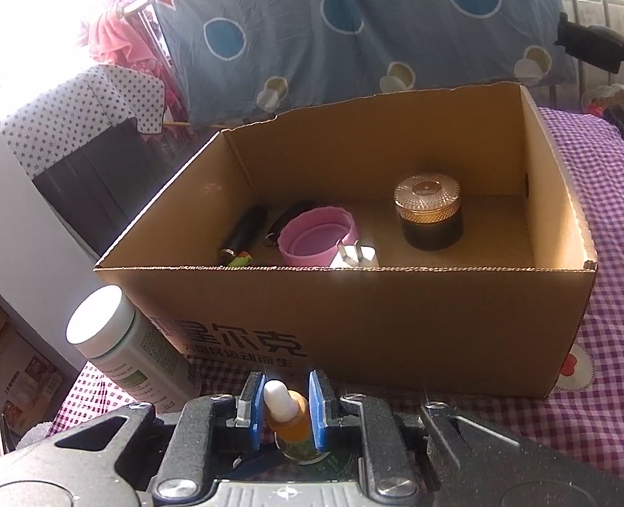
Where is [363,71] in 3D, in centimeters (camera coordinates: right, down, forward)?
(21.1, -72.6, 136.0)

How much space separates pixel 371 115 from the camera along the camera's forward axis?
0.308m

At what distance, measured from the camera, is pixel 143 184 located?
121.0 cm

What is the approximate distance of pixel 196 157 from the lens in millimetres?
333

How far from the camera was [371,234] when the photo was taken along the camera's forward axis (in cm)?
33.1

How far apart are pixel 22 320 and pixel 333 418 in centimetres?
100.3

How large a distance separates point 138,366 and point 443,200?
0.793 ft

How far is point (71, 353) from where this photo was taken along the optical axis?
0.855 metres

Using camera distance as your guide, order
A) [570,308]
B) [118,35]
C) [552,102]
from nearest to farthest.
[570,308], [552,102], [118,35]

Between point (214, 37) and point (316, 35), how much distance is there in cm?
45.0

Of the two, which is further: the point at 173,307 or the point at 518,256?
the point at 518,256

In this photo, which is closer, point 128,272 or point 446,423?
point 446,423

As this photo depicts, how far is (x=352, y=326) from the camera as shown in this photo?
17.9 centimetres

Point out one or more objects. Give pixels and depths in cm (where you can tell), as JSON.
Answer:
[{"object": "lighter", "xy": [241, 240], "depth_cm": 36.6}, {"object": "gold-lidded dark jar", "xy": [428, 215], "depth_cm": 27.0}, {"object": "pink lid", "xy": [318, 242]}, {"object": "open cardboard box", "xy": [341, 270], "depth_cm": 15.2}]

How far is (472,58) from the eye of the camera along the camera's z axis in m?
1.181

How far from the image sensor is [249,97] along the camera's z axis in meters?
1.567

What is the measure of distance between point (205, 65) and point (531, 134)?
161.0cm

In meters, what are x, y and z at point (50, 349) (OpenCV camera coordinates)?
(-0.727, 0.252, 0.831)
